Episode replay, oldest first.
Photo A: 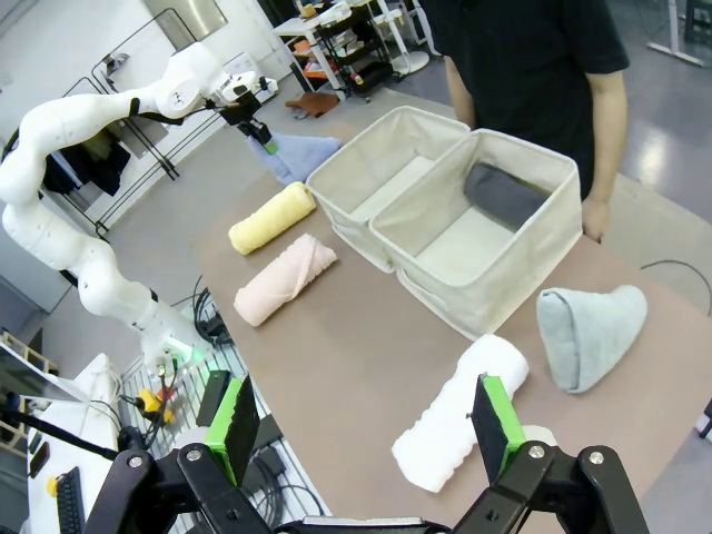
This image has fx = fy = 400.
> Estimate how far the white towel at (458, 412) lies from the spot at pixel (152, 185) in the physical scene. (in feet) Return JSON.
{"estimate_ft": 14.2}
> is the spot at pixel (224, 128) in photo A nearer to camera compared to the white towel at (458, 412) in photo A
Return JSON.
{"estimate": false}
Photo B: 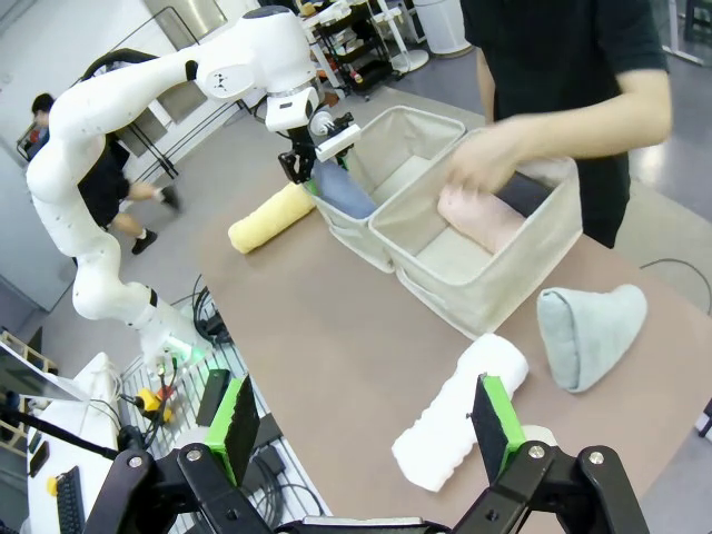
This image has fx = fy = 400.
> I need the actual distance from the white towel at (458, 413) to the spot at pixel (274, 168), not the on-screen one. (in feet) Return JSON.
{"estimate_ft": 3.0}
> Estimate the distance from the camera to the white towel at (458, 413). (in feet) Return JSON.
{"estimate_ft": 1.5}
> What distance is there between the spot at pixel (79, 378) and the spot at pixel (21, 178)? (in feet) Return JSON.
{"estimate_ft": 10.6}
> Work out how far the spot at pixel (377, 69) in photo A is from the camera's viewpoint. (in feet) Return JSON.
{"estimate_ft": 10.2}
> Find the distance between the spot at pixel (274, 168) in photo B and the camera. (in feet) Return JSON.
{"estimate_ft": 3.8}
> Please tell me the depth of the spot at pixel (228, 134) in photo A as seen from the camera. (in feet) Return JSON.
{"estimate_ft": 12.5}
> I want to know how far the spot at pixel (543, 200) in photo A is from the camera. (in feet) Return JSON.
{"estimate_ft": 2.0}
